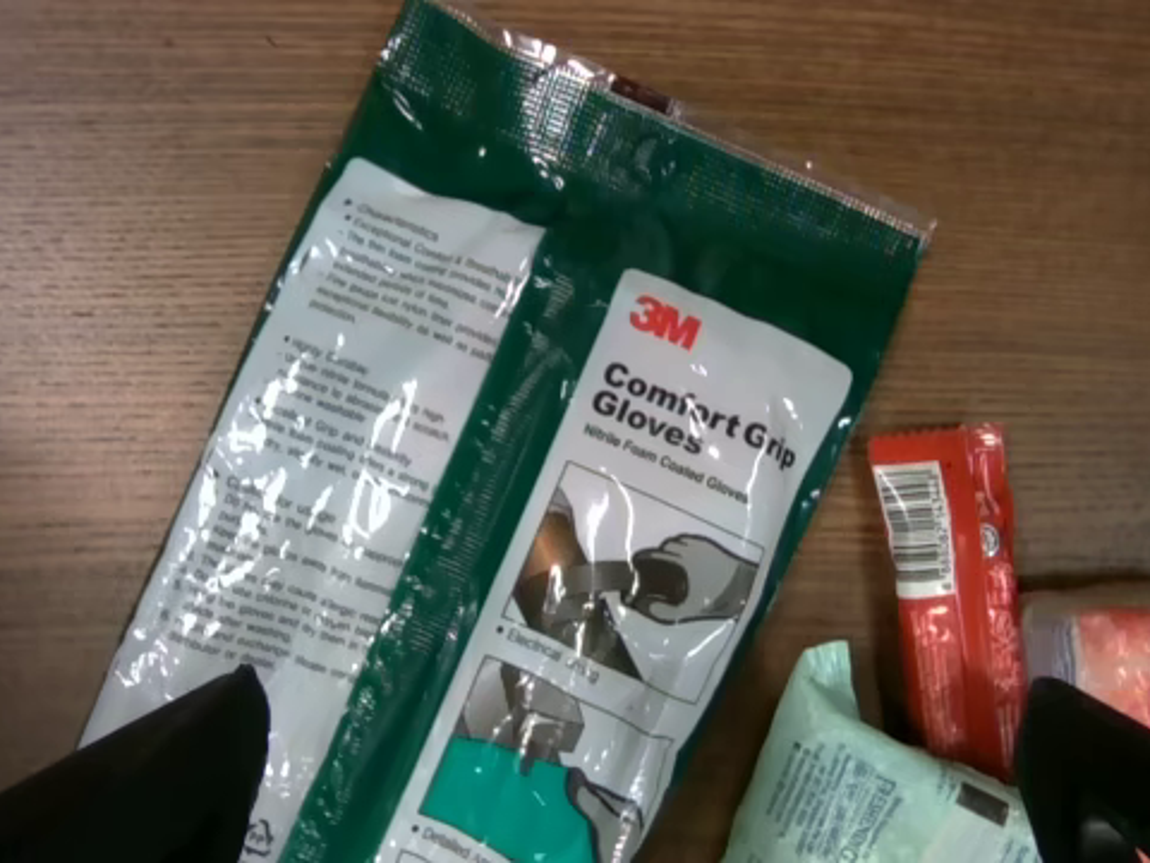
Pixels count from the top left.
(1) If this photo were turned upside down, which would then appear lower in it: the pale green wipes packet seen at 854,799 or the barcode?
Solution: the barcode
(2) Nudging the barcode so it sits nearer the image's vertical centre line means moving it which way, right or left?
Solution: left
